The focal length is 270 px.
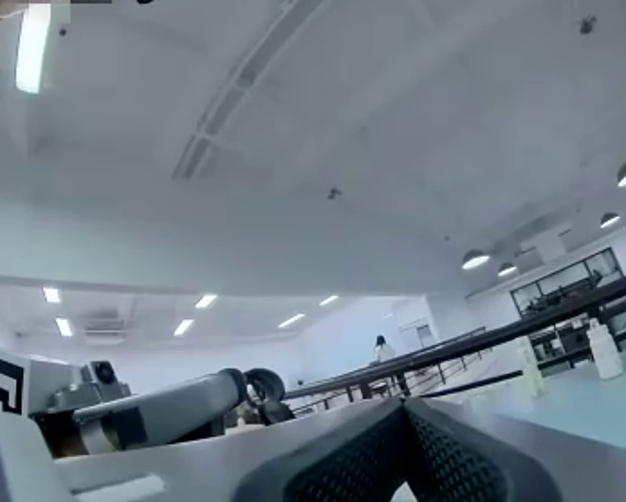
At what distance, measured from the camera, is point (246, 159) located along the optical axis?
3432mm

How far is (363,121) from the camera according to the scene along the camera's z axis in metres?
3.12

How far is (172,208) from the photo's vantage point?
3.19 metres

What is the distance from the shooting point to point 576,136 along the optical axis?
3144 mm

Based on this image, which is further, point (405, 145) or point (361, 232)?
point (361, 232)

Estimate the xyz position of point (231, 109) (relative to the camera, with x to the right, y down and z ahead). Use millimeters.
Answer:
(-829, -1331, 2554)

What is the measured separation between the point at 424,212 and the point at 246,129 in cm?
358.6

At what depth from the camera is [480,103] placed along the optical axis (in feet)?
9.44

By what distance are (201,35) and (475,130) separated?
353.3cm

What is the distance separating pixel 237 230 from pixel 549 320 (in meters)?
3.42

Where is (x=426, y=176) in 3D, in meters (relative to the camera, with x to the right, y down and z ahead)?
(1.811, -1.267, 4.132)

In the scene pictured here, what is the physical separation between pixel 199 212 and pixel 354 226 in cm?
246.9

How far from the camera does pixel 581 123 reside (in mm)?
2902

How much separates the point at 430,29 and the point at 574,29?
192.6cm

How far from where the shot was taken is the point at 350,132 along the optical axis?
10.396 ft

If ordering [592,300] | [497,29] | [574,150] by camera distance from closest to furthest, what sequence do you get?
[592,300] → [497,29] → [574,150]

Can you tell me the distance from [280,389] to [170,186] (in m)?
2.90

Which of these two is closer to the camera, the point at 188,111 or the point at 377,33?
the point at 377,33

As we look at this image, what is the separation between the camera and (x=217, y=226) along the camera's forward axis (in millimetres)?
3461

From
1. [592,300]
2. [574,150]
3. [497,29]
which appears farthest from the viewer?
[574,150]

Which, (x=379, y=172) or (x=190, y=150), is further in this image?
(x=379, y=172)

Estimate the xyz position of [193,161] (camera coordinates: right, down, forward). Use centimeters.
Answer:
(-135.4, -97.2, 305.5)

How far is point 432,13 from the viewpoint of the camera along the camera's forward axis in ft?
6.36
